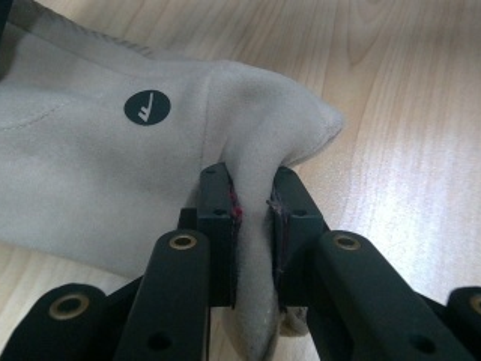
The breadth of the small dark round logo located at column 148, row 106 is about 2.0 cm.
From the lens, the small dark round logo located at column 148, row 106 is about 13.8 cm away.
